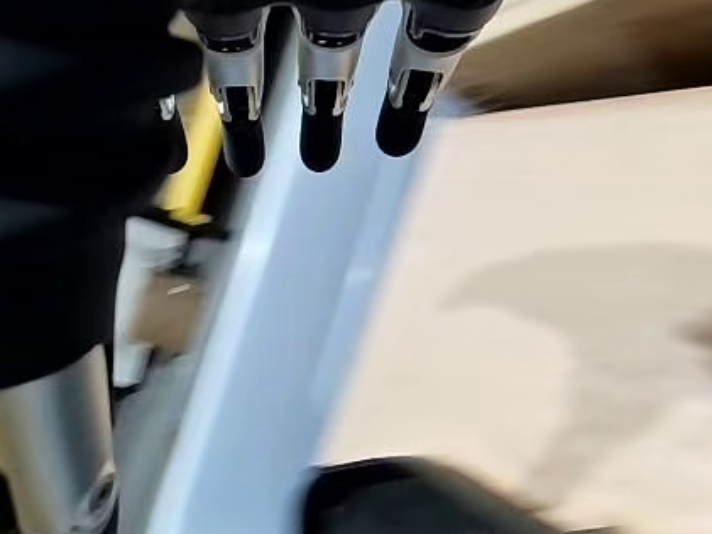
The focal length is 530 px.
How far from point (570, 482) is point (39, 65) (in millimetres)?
221

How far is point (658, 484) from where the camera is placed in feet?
0.624

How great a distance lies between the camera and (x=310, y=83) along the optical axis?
151mm

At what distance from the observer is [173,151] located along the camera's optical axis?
0.072 metres

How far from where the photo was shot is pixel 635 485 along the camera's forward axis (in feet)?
0.640

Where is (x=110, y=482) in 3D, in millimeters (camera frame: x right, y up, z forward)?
(-46, -41, 96)

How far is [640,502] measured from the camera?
193 millimetres

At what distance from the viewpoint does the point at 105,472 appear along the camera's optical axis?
0.302ft

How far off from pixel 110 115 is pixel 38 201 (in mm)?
13

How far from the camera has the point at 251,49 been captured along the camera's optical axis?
137mm

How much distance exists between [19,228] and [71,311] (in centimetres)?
1.5

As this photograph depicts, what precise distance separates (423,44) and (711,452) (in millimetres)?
153

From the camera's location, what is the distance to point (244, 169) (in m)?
0.181

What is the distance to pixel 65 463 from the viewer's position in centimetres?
8.2

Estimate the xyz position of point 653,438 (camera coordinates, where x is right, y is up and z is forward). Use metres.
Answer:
(0.099, -0.058, 0.194)

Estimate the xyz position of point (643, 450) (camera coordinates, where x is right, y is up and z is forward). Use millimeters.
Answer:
(97, -62, 196)
